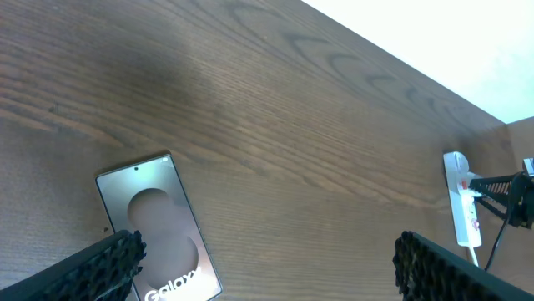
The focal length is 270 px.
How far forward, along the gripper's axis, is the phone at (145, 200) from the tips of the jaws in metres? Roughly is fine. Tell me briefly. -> About 0.16 meters.
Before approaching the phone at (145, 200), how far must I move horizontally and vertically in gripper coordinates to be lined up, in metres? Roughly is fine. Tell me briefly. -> Move the gripper 0.13 meters left and 0.10 meters down.
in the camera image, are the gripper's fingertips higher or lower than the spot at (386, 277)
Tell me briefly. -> In the camera image, the gripper's fingertips appear higher than the spot at (386, 277).
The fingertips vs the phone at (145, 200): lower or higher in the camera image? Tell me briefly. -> The fingertips are lower in the camera image.
